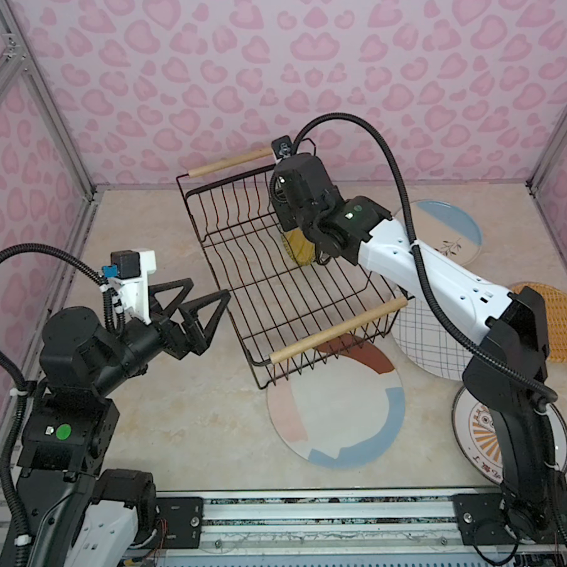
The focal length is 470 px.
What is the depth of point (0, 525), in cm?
76.1
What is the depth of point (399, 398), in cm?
88.0
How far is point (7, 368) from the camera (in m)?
0.510
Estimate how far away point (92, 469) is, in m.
0.497
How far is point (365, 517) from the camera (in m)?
0.765
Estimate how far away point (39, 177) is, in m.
1.058
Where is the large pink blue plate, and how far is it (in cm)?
(340, 404), 87.4 cm
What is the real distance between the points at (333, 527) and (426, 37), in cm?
91.9
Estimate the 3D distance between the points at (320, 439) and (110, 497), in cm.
35.6
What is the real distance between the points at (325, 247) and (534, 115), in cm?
78.1
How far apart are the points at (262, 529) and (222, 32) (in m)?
0.906
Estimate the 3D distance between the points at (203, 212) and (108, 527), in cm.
60.8
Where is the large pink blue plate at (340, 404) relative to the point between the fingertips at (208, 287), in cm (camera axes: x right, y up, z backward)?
20.9, -24.5, -20.8
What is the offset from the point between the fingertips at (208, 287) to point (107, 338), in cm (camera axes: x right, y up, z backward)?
-9.5, -4.1, 12.7
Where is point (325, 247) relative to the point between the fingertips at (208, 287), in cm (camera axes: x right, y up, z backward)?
16.2, 5.9, 4.3
